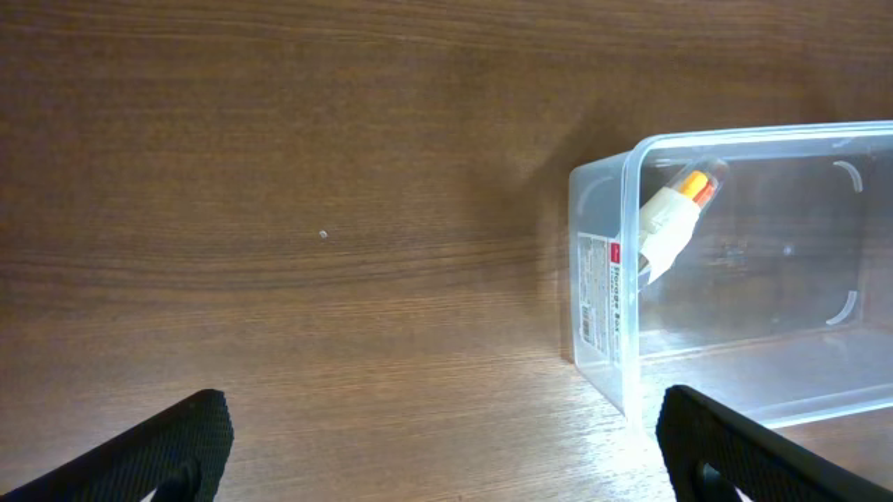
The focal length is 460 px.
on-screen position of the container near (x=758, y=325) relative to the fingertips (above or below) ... above
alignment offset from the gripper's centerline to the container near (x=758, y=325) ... right: 274 millimetres, then down: 161 millimetres
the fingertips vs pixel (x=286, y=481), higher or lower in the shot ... higher
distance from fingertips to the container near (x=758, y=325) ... 410 millimetres
